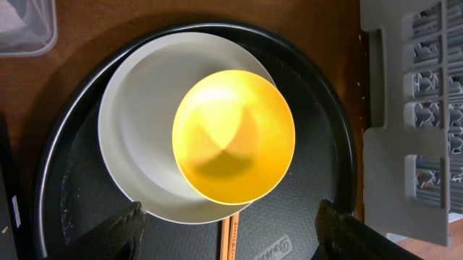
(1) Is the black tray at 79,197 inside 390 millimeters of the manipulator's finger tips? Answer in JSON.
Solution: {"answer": true}
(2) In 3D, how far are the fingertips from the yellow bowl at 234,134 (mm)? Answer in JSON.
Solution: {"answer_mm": 165}
